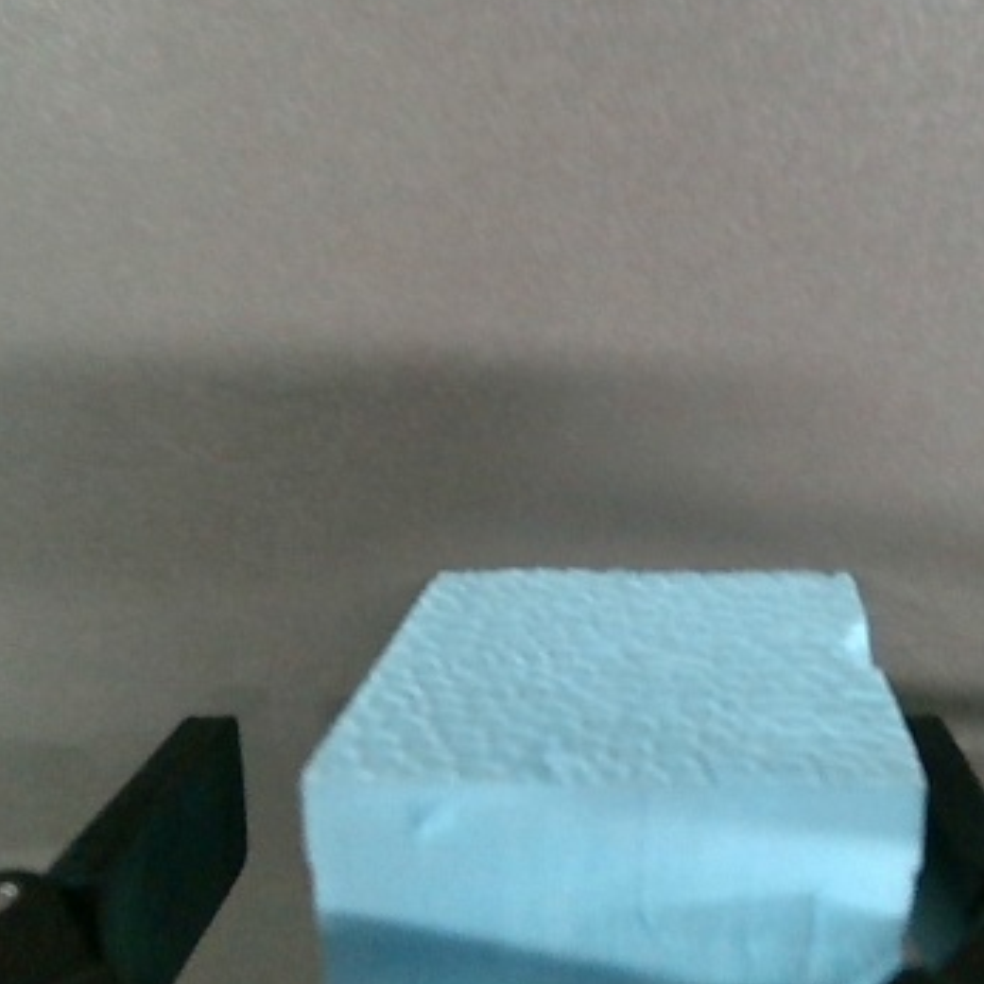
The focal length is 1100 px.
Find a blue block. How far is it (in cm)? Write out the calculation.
Position in the image: (616, 803)
Edges: (304, 806), (923, 806)
Size in pixels = 923 − 304 = 619 px
Physical size ≈ 5.9 cm
Depth = focal length × physical size ÷ size in pixels = 1100 × 5.9 ÷ 619 = 10.5 cm
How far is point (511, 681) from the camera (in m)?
0.123
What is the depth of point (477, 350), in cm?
15.2
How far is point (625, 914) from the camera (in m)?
0.105
